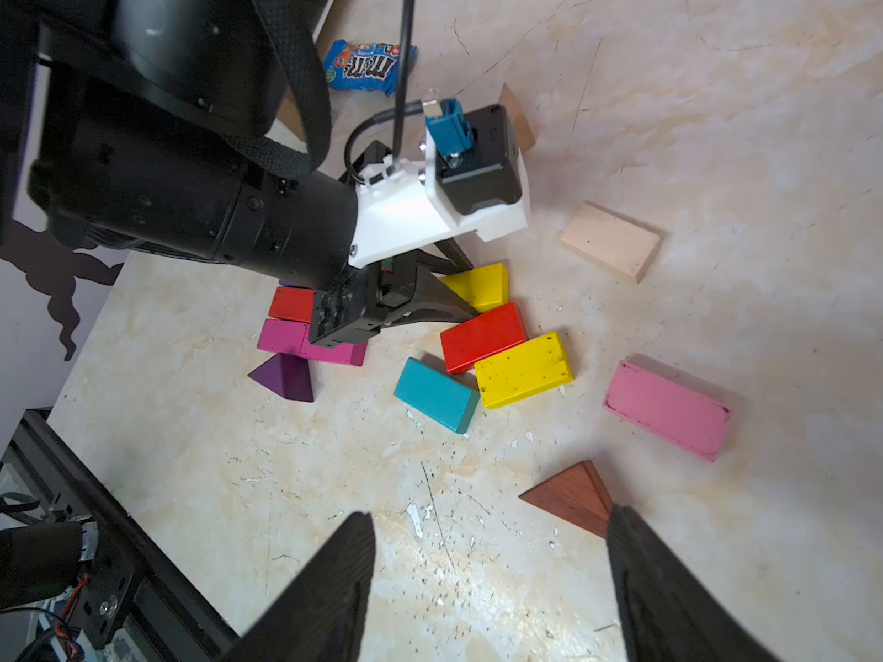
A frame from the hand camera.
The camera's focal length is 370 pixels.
Would the jaws have to travel up or down in the wrist-cam image to be aimed directly at the tan block seen at x=608, y=241?
A. down
B. up
B.
Am I, at my fingertips, closer than 21 centimetres to the brown triangle?
A. No
B. Yes
B.
So is the tan block seen at x=608, y=241 left of the fingers, or right of them?
A. left
B. right
B.
Relative to where the hand is now, is the pink block seen at x=666, y=410 left or right?
A. left
B. right
B.
How far is the tan block seen at x=608, y=241 from me, looking through this camera?
A. 25.0 centimetres
B. 7.7 centimetres
C. 13.9 centimetres
D. 4.3 centimetres
A.
